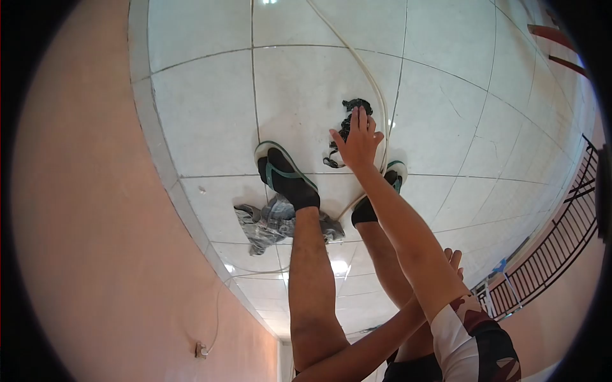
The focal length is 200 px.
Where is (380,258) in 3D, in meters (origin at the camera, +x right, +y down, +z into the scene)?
(0.205, 0.192, 0.535)

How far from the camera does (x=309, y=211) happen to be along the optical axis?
1.867 feet

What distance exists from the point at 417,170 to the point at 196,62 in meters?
0.812

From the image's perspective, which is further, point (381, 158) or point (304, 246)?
point (381, 158)

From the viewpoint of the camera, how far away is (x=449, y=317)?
16.8cm

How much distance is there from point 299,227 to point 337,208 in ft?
0.859

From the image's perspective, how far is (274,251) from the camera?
95.1 cm

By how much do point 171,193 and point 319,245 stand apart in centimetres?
55.2

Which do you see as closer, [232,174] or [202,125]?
[202,125]

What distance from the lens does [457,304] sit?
0.567ft

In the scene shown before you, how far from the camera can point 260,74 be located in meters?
0.430

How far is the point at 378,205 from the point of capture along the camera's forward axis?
1.233ft

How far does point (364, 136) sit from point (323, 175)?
0.735ft

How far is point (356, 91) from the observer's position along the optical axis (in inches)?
18.57

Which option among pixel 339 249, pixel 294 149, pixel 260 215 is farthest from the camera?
pixel 339 249

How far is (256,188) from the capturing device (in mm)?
679

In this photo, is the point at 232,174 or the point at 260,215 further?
the point at 260,215

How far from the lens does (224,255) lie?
96.2cm

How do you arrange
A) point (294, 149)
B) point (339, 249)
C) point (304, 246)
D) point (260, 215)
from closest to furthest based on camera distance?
point (304, 246), point (294, 149), point (260, 215), point (339, 249)

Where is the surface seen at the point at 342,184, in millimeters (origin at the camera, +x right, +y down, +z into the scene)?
(108, -34, 682)

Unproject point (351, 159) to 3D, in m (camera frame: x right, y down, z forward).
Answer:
(0.100, -0.087, 0.479)

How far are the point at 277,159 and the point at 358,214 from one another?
0.388m

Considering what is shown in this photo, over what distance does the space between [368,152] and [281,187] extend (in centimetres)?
28.3
